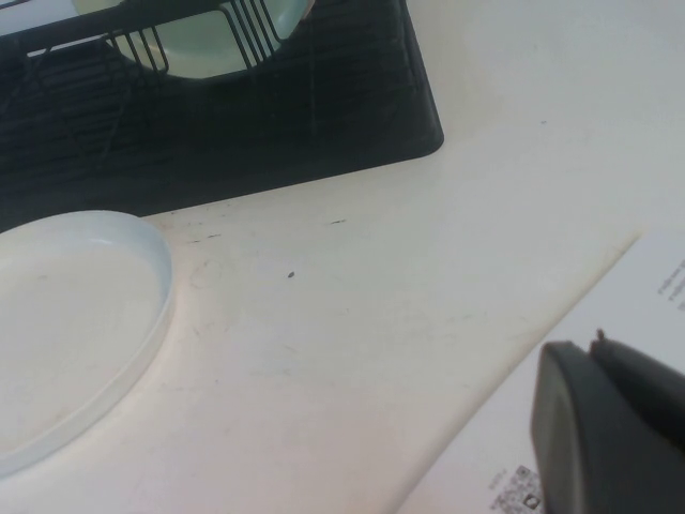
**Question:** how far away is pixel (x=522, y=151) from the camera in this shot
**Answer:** 38.5 cm.

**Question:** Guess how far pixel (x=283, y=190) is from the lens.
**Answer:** 41.6 cm.

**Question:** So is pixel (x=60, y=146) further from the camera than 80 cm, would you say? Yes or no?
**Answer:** No.

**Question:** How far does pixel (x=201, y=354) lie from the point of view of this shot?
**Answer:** 32.4 cm.

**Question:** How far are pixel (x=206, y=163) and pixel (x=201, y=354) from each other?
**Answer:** 16.5 cm.

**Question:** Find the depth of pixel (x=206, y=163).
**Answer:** 44.1 cm.

